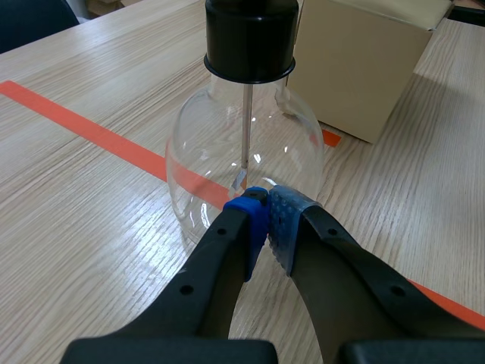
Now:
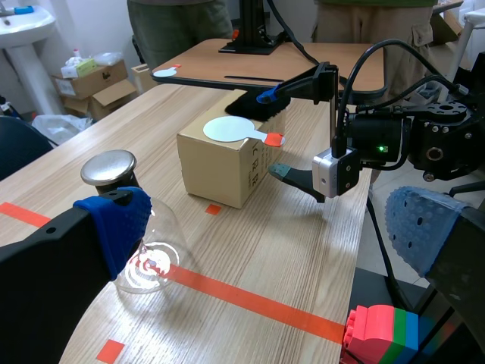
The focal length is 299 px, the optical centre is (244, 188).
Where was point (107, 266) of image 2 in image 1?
on the gripper
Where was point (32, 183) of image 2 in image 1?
[49, 60]
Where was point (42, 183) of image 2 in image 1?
[65, 63]
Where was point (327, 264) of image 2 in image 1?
out of view
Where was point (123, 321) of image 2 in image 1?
hidden
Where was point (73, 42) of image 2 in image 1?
out of view
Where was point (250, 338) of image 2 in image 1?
out of view
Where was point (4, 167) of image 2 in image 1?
[11, 37]
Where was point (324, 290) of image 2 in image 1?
out of view
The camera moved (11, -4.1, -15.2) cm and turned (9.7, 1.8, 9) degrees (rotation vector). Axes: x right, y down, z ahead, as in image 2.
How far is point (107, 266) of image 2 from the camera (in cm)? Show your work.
In image 1: it moves with the camera, so can't triangulate
Depth ≈ 9.2 cm
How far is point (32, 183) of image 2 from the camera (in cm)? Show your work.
In image 1: (49, 60)
Lens distortion: small
With the camera's turn undone = (49, 60) rotated by (-9.7, -1.8, -9) degrees = (32, 145)
Disparity in y = 145 - 183 = -38 px
Pixels from centre = 145 - 188 = -43 px
Depth = (focal length * move down - pixels from centre * move ahead) / disparity = (299 * (-4.1) - (-43) * (-15.2)) / (-38) = (-1225.9 - 653.6) / (-38) = -1879.5 / (-38) = 49.5 cm
